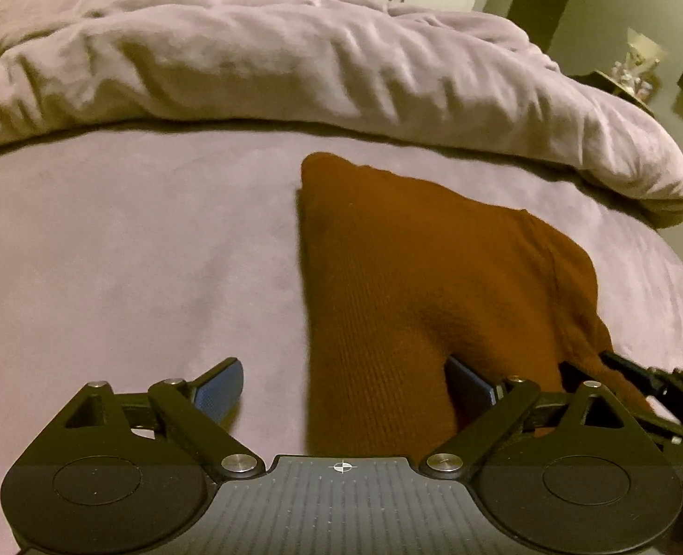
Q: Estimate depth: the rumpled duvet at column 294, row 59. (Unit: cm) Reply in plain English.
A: The rumpled duvet at column 294, row 59 lies at roughly 29.0 cm from the camera.
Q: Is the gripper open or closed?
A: The gripper is open.
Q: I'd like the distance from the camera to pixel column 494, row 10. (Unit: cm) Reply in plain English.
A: Seen from the camera, pixel column 494, row 10 lies at a depth of 258.7 cm.
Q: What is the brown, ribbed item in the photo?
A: It is a folded piece of knit fabric that appears to be a garment.
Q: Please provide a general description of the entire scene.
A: The photo shows a bed with soft, pale pinkish bedding, part of which is bunched into a thick roll across the far side. A folded piece of brown ribbed fabric lies on the bed, with a dark gripper in the foreground. Part of the room, including a small surface holding some items, is visible in the upper right corner.
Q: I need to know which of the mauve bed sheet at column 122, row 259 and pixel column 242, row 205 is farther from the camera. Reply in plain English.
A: Out of the mauve bed sheet at column 122, row 259 and pixel column 242, row 205, the one further from the camera is pixel column 242, row 205.
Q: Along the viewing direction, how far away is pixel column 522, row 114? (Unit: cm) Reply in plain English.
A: The z-distance from the camera to pixel column 522, row 114 is 34.1 cm.
